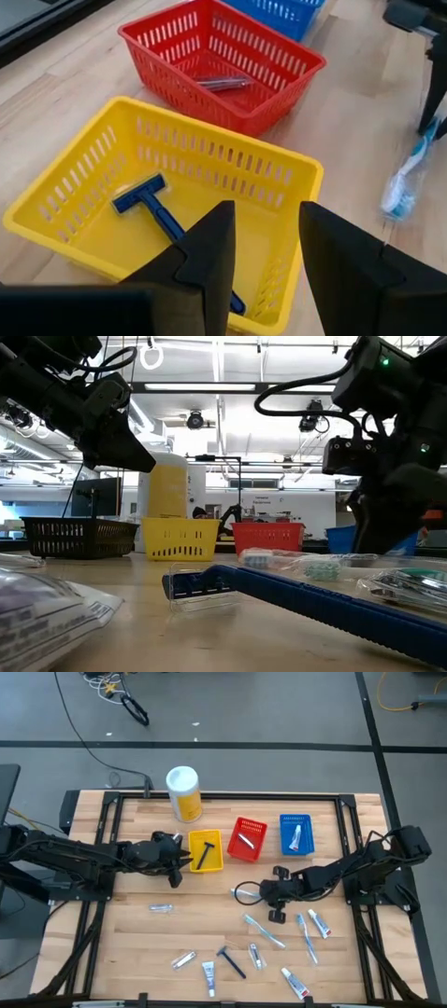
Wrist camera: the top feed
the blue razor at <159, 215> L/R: Left.
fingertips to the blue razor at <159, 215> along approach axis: 11 centimetres.
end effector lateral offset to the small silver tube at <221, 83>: Left by 3 centimetres.
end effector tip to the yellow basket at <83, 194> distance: 16 centimetres.
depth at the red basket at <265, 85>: 35 centimetres.
